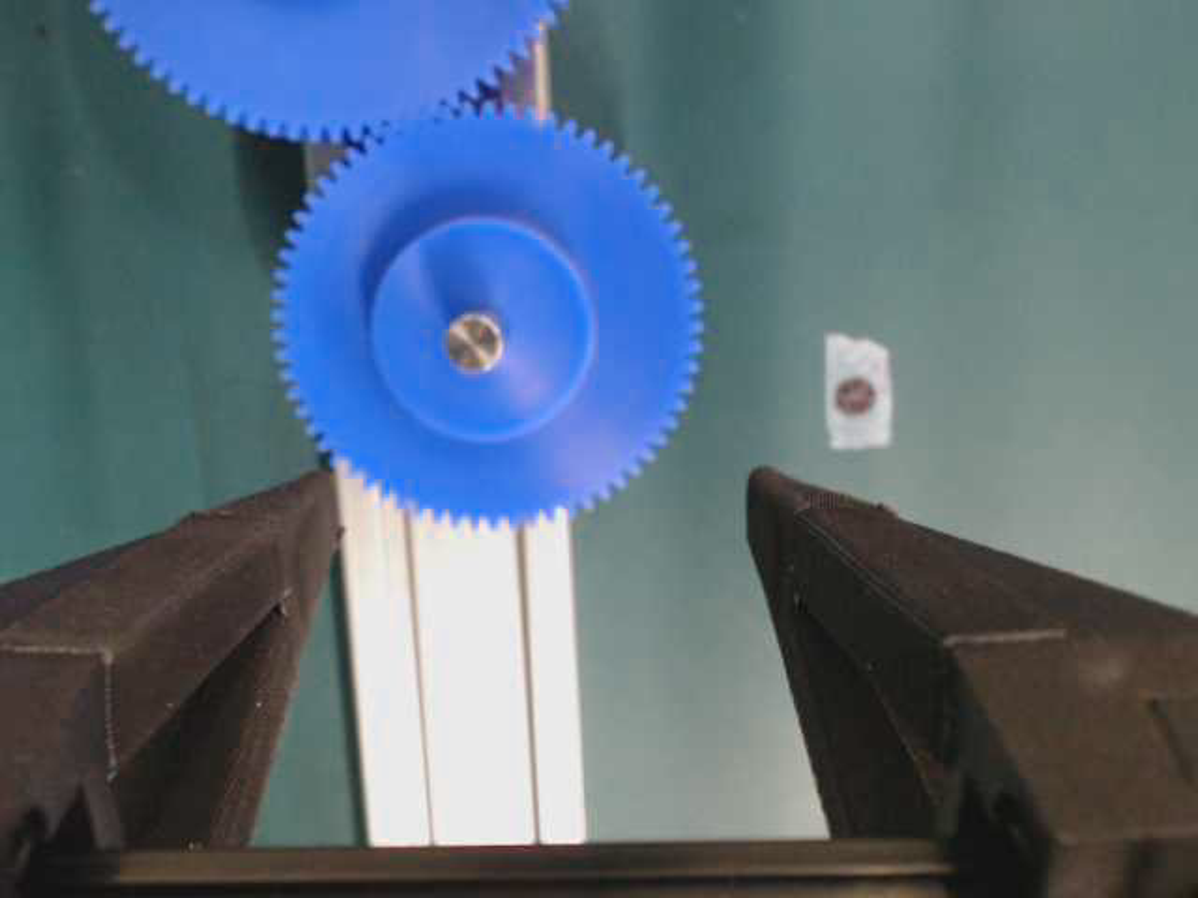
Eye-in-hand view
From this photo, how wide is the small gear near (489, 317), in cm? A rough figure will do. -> approx. 10 cm
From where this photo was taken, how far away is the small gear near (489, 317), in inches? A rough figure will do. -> approx. 11 in
